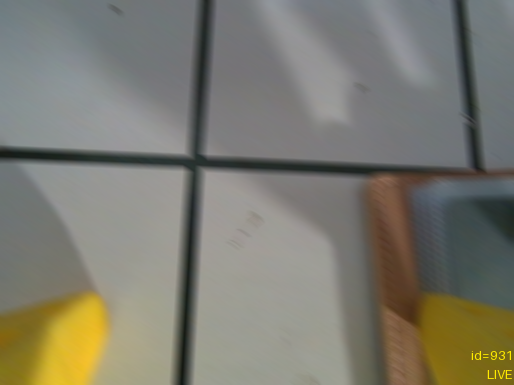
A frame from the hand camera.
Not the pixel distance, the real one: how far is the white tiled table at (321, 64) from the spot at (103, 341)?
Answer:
~11.7cm.
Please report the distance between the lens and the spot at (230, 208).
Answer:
~10.4cm.
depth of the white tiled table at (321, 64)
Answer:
~11.6cm.
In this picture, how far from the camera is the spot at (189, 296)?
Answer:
~9.8cm.
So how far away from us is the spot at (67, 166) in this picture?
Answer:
~10.3cm.
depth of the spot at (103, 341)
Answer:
~9.4cm.
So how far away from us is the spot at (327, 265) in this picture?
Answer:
~10.3cm.
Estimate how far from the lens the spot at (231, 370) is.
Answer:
~9.5cm.
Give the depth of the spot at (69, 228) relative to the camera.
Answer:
~9.9cm.
